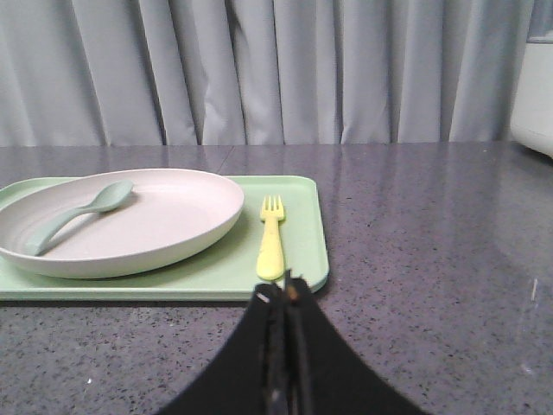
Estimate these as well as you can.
Input: Has the pale-yellow fork got more than 200 millimeters of space between it and the camera? If it isn't there, say "absent".
Output: yes
Input: distance from camera to the cream-white plate near (122,220), in mm? No need to be exact. If it isn't there, say "absent".
Output: 443
Input: Quick one: depth of the light-green tray near (298,260), in mm? No need to be exact. If it isn't there, say "absent".
Output: 353
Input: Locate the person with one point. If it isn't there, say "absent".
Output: absent
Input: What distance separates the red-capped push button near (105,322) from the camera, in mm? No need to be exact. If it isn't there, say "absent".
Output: absent
